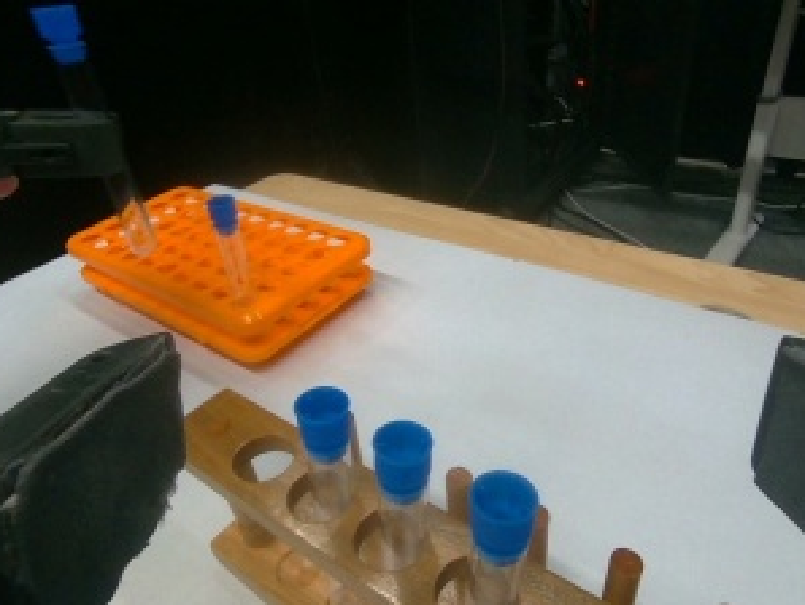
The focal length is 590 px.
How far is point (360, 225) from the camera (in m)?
0.555
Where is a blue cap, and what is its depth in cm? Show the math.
Pixel: (401, 441)
Opposite edges: (402, 422), (402, 503)
Apparent span = 503 - 422 = 81 px
Real span: about 2.2 cm
Distance from the camera = focal length * real span / apparent span = 590 * 2.2 / 81 = 16.0 cm
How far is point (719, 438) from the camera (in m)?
0.302
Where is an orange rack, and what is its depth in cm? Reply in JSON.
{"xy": [309, 274], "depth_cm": 39.5}
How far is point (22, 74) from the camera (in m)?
1.011
